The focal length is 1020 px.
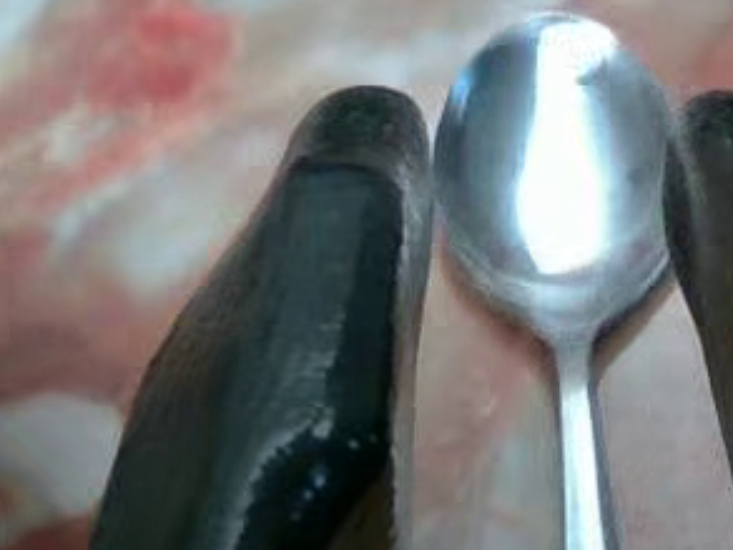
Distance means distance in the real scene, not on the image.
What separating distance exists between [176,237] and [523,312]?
0.06m

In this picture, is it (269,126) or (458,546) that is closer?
(458,546)

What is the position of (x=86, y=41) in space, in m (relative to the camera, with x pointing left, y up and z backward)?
(0.059, 0.049, -0.213)

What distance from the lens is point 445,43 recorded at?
0.634ft

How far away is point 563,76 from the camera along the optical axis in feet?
0.50

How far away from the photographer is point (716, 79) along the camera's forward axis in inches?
6.84

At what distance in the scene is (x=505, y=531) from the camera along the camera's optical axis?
12.3cm

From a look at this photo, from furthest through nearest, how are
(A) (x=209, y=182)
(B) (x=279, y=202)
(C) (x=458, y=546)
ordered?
1. (A) (x=209, y=182)
2. (C) (x=458, y=546)
3. (B) (x=279, y=202)

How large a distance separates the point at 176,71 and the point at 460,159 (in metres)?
0.07

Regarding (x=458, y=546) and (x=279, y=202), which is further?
(x=458, y=546)

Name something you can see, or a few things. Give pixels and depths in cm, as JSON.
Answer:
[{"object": "metal spoon", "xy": [556, 207], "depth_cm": 14.5}]

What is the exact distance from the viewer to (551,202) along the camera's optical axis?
14.6 centimetres

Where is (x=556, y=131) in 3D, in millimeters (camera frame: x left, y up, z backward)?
(-28, 21, -149)

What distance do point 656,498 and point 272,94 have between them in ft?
0.35

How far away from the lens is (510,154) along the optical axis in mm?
150

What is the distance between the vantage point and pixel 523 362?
0.453 feet

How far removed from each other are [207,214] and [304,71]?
0.04 m

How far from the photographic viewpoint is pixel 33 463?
0.14 m
